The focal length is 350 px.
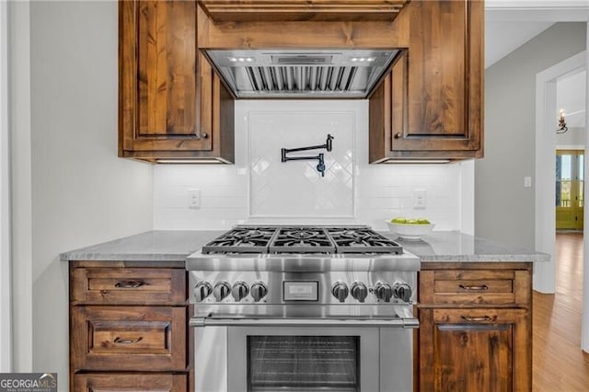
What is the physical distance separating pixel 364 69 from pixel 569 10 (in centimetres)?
163

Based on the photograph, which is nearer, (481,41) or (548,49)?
(481,41)

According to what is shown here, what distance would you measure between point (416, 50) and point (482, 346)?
1404mm

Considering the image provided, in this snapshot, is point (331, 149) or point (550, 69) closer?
point (331, 149)

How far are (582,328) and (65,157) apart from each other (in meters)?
3.60

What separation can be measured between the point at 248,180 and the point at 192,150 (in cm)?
48

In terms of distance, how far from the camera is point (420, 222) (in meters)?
1.91

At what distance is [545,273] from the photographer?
152 inches

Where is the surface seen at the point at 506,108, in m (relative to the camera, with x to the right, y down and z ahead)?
(2.70, -1.12, 4.43)

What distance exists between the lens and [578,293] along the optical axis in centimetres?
384

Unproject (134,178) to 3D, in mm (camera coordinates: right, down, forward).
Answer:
(-913, -103, 1995)

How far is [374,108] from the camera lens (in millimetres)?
2037

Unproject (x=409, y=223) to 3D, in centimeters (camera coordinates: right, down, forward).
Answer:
(63, 15, 191)

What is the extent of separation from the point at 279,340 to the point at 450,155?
1.24 meters

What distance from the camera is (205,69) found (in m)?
1.77

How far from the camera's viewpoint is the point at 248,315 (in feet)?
4.58

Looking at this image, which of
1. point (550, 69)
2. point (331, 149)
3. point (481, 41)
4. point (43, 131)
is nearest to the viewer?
point (43, 131)

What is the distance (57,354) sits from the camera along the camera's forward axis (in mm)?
1414

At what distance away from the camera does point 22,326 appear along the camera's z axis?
1322 millimetres

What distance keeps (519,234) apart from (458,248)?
3.31 m

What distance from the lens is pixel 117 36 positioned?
5.84ft

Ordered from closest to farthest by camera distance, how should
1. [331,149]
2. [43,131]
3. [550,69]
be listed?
[43,131] → [331,149] → [550,69]

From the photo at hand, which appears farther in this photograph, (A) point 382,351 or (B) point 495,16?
(B) point 495,16
